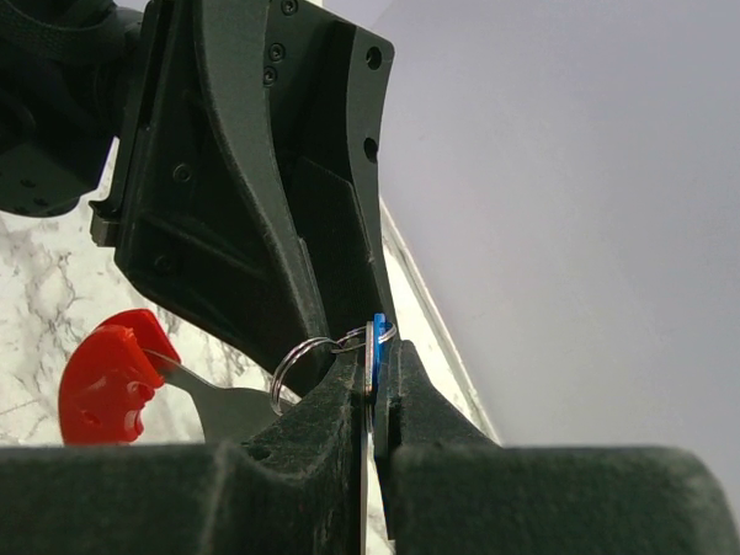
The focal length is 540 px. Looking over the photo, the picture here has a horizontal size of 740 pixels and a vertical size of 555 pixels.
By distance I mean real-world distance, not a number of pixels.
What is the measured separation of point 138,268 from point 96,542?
0.504 ft

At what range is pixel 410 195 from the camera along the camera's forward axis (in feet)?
3.036

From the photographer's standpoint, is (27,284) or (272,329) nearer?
(272,329)

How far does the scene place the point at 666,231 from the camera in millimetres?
645

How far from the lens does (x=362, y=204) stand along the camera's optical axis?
180 millimetres

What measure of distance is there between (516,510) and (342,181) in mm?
158

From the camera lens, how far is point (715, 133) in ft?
1.937

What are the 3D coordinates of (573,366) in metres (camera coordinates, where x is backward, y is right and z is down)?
(-0.762, 0.298, 0.130)

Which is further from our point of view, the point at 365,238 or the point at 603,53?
the point at 603,53

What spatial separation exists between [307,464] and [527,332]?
0.783m

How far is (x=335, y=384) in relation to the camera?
0.106 metres

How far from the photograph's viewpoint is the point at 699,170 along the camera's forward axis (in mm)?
608

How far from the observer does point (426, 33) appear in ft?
2.782

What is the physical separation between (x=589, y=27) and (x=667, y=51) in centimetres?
10.8

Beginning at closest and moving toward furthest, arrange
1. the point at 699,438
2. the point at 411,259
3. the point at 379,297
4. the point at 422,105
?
the point at 379,297
the point at 699,438
the point at 422,105
the point at 411,259

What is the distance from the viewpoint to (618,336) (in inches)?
27.89

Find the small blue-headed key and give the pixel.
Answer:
(379, 337)

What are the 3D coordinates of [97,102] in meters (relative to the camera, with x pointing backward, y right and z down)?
(-0.224, -0.110, -0.071)
